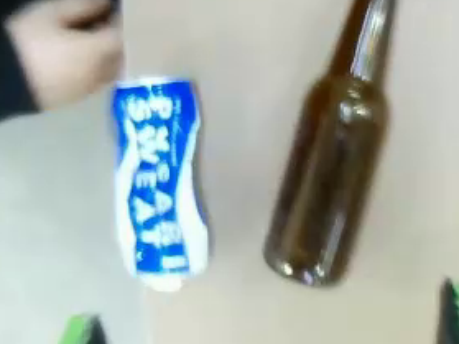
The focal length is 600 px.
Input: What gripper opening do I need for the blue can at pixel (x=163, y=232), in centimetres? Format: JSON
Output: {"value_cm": 5.0}
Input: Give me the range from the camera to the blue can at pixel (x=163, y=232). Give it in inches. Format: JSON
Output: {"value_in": 14.5}
